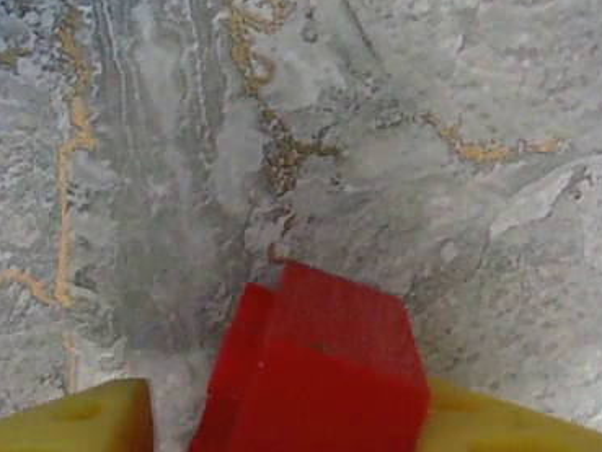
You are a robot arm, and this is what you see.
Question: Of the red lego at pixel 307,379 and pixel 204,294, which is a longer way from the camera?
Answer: pixel 204,294

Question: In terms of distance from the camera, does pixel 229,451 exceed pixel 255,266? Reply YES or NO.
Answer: NO

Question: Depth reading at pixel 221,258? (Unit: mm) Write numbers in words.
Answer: one hundred two millimetres

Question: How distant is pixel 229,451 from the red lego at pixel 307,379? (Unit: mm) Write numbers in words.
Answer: twelve millimetres

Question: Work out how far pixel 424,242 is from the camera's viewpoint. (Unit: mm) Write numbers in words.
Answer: one hundred millimetres

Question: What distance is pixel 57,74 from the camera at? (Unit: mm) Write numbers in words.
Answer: ninety-six millimetres

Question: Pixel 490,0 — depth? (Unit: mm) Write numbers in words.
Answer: ninety-one millimetres

